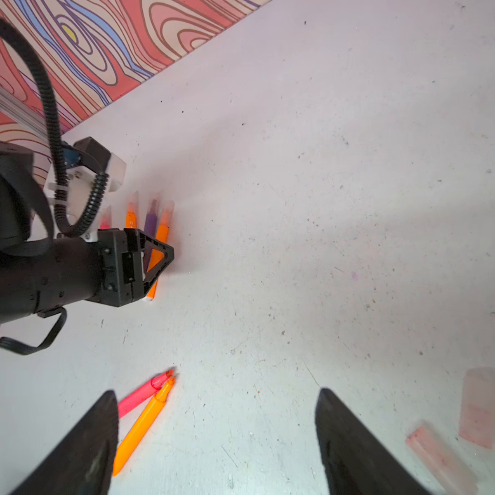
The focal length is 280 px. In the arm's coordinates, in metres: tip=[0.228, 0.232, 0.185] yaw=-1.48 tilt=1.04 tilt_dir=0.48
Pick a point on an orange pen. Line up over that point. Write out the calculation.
Orange pen: at (158, 401)
Spot straight below the gripper: (325, 396)
Gap right in the picture ≈ -0.171 m
Gap up in the picture ≈ -0.005 m
Picture right, in the arm's axes = (cos(yaw), sin(yaw)) = (cos(-1.48), sin(-1.48)) = (0.091, -0.996)
Picture up, in the arm's axes = (-sin(yaw), cos(yaw)) = (0.996, 0.091)
Move = gap right * picture right + gap up * picture up = -0.171 * (0.091, -0.996) + (-0.005) * (0.996, 0.091) = (-0.021, 0.170) m
Target = tip + move = (0.228, 0.232) + (-0.021, 0.170) = (0.207, 0.402) m
Distance to move = sqrt((-0.021)^2 + 0.170^2) = 0.171 m
Already lined up (within 0.02 m)? 0.171 >= 0.02, so no
